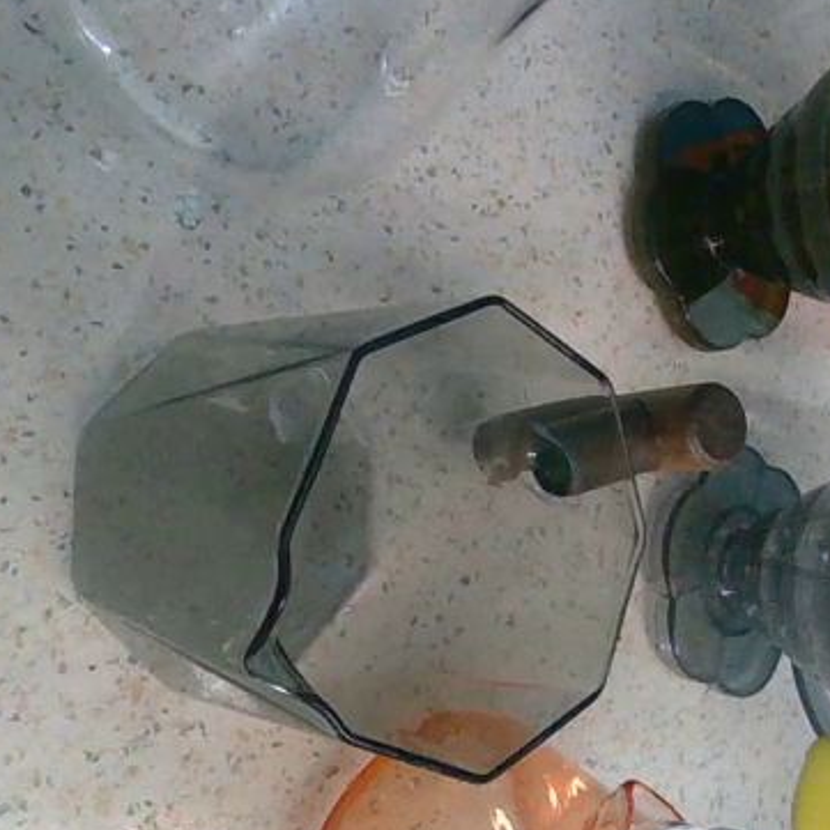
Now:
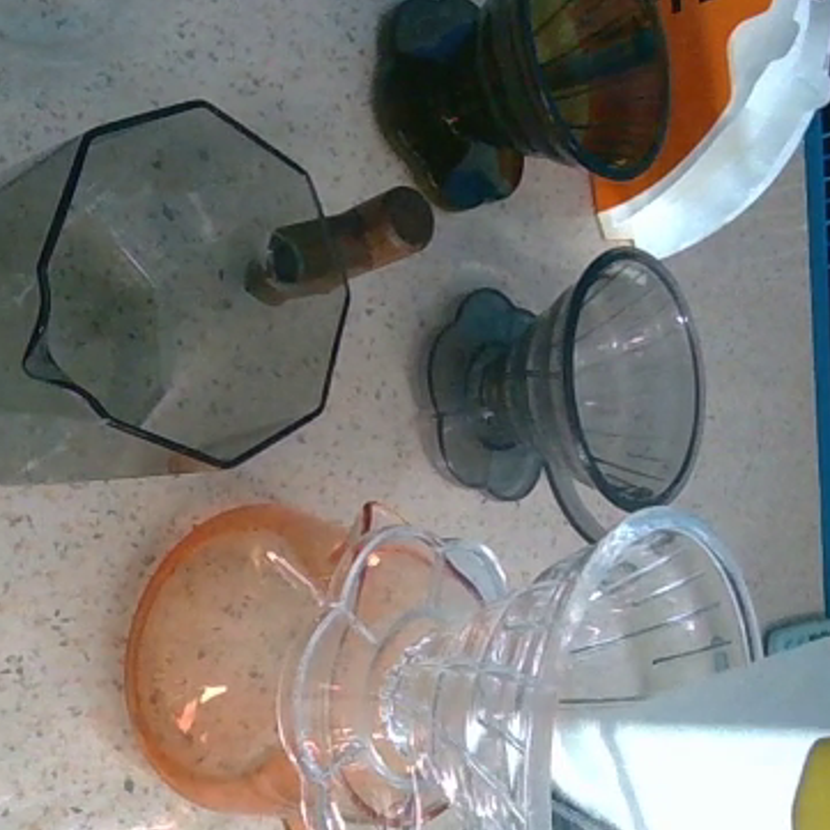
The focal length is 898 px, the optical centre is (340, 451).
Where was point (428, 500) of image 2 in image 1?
[646, 691]
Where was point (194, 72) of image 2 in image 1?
[434, 192]
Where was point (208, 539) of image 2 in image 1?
hidden
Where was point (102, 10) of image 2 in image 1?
[340, 123]
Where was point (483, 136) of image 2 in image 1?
[749, 265]
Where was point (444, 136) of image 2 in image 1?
[704, 263]
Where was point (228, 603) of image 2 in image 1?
[415, 824]
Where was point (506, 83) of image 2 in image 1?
[809, 222]
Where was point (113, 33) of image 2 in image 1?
[350, 149]
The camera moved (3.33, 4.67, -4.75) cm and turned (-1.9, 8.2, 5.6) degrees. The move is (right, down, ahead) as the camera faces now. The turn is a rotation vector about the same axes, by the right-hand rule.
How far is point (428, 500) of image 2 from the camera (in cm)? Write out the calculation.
Same point in image 1: (646, 691)
Lens distortion: small
Corrected for the turn = (646, 691) rotated by (1.9, -8.2, -5.6) degrees = (526, 627)
Disparity in y = 627 - 500 = 127 px
Pixels from centre = 627 - 451 = 176 px
Depth = (focal length * move down - pixels from centre * move ahead) / disparity = (898 * 4.67 - 176 * (-4.75)) / 127 = (4193.66 - (-836)) / 127 = 5029.66 / 127 = 39.6 cm
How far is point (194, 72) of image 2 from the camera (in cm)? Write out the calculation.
Same point in image 1: (434, 192)
Lens distortion: small
Corrected for the turn = (434, 192) rotated by (1.9, -8.2, -5.6) degrees = (278, 158)
Disparity in y = 158 - 72 = 86 px
Pixels from centre = 158 - 451 = -293 px
Depth = (focal length * move down - pixels from centre * move ahead) / disparity = (898 * 4.67 - (-293) * (-4.75)) / 86 = (4193.66 - 1391.75) / 86 = 2801.91 / 86 = 32.6 cm
